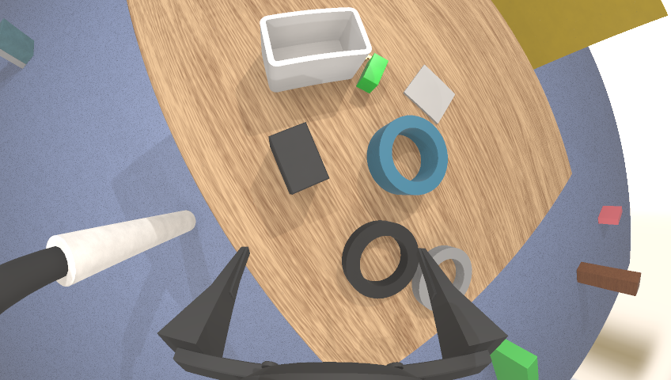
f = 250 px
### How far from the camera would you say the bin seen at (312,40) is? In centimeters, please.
Judging by eye, the bin seen at (312,40) is 34.5cm from the camera.

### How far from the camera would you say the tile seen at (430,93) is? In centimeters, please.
Judging by eye, the tile seen at (430,93) is 39.5cm from the camera.

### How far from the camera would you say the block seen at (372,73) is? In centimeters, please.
Judging by eye, the block seen at (372,73) is 33.8cm from the camera.

